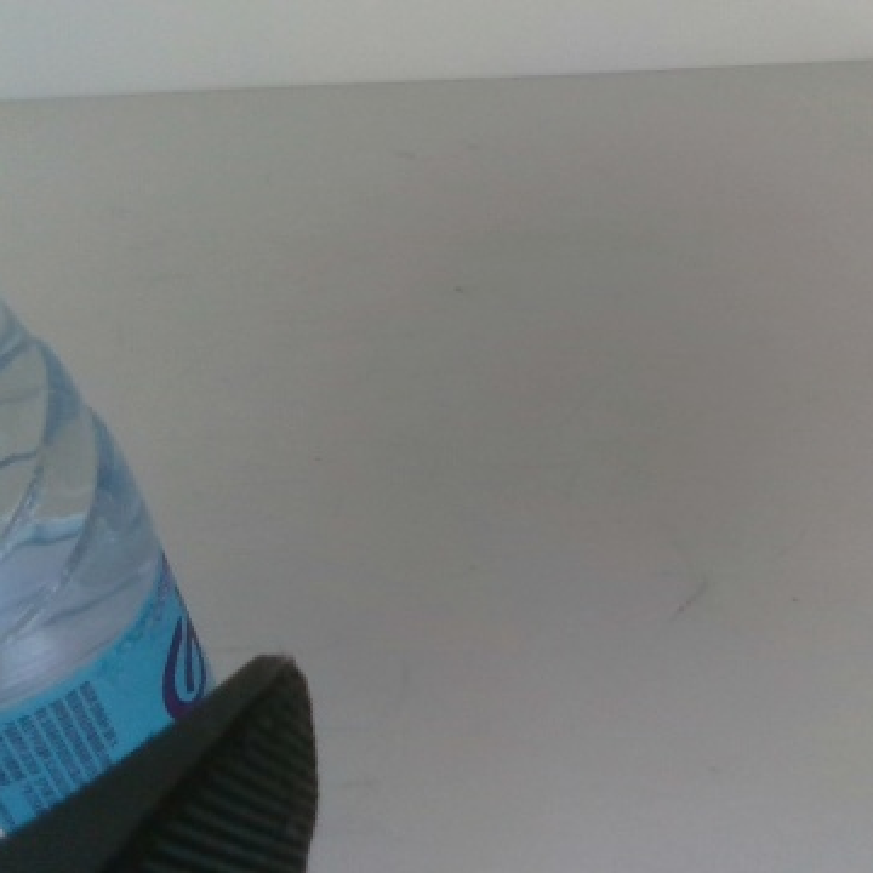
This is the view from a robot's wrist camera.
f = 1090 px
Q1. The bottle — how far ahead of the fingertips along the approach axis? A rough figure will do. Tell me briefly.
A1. 61 mm or so.

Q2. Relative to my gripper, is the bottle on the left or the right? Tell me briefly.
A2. Easy: left.

